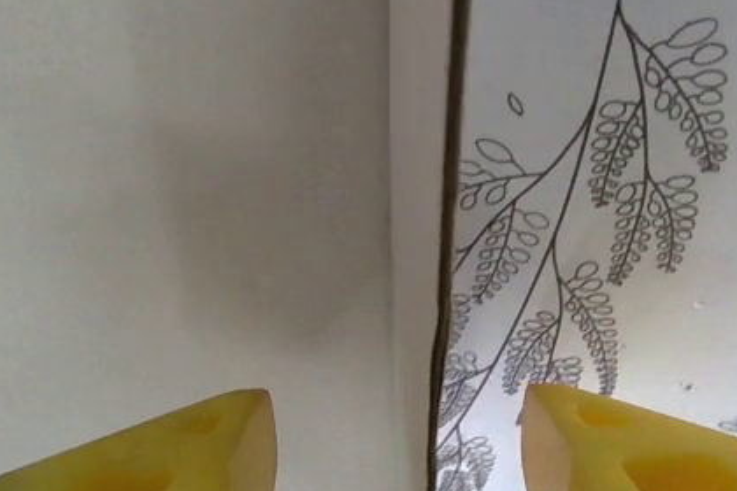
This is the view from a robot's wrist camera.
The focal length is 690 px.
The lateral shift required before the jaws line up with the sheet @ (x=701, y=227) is 0.036 m right.
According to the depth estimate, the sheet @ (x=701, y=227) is 0.083 m from the camera.
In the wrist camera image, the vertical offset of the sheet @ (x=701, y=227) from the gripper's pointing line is 0.029 m up.
